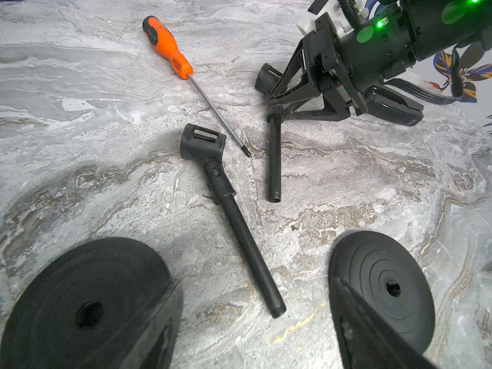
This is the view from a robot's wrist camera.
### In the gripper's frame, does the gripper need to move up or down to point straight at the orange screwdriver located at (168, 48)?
up

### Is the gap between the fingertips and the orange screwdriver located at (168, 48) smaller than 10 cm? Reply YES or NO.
NO

